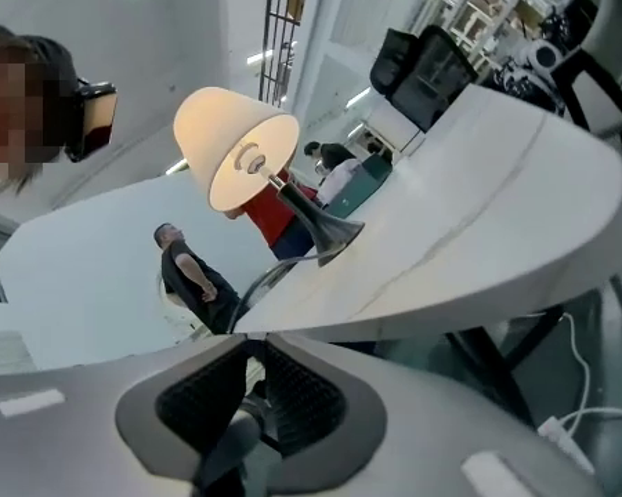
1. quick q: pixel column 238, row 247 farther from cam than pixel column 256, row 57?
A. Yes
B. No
B. No
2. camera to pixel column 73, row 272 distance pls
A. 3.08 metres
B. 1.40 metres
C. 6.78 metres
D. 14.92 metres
B. 1.40 metres
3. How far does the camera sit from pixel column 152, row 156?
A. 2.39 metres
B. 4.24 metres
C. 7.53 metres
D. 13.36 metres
B. 4.24 metres
